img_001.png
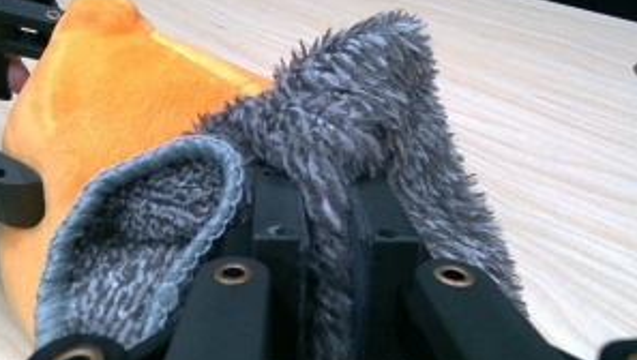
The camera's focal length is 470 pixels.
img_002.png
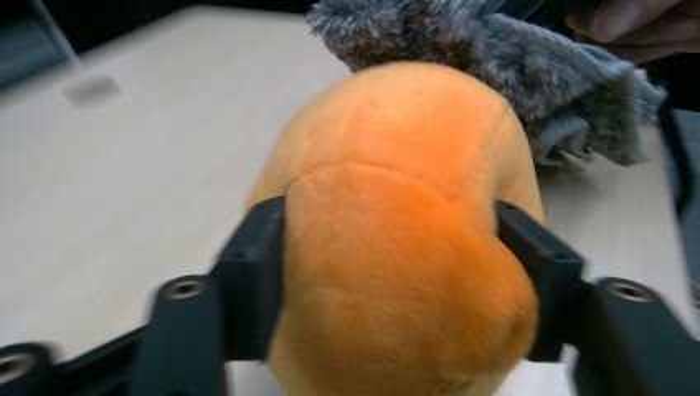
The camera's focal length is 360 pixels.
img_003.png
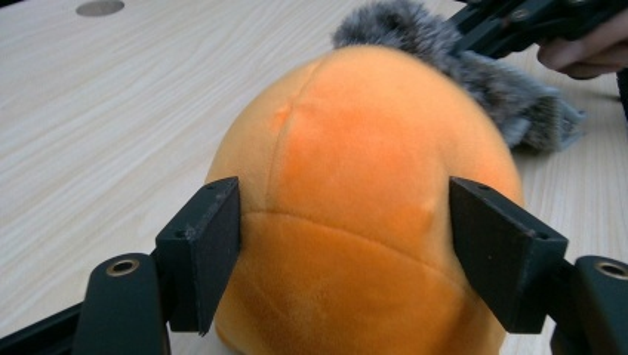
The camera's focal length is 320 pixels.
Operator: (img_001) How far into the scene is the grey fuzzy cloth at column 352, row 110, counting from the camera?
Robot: 9.7cm.
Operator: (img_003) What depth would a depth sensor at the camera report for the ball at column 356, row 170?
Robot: 8.4cm.
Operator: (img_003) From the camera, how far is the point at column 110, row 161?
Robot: 21.0cm.
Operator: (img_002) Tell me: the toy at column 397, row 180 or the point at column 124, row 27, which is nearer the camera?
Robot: The toy at column 397, row 180.
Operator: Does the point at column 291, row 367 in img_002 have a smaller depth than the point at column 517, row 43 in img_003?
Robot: Yep.
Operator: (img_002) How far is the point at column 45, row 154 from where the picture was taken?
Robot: 30.3cm.
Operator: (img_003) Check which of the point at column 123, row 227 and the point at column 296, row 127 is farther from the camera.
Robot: The point at column 123, row 227.
